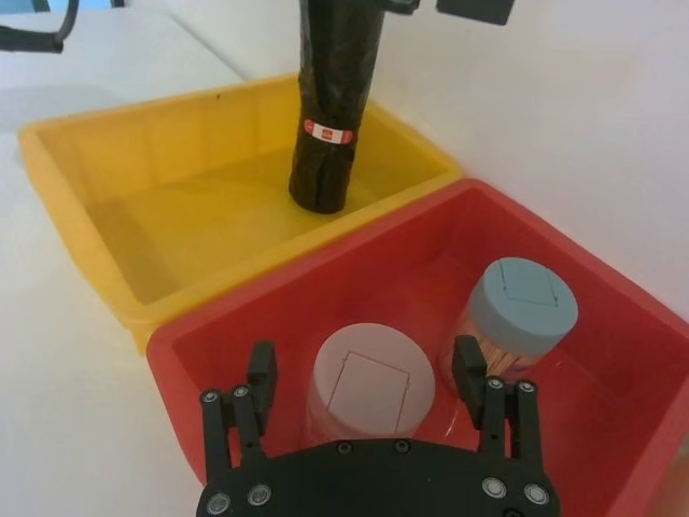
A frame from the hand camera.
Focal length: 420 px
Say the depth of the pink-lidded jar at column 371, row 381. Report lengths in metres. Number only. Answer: 0.160
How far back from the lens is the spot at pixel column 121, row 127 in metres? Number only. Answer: 0.282
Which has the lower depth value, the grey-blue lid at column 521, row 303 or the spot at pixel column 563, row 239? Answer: grey-blue lid at column 521, row 303
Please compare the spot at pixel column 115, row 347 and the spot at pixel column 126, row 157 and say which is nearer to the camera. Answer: spot at pixel column 115, row 347
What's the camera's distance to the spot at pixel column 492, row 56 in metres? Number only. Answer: 0.263
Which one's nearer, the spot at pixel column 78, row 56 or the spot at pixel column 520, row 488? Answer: spot at pixel column 520, row 488
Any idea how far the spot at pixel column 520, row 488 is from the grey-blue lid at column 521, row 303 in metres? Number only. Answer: 0.111
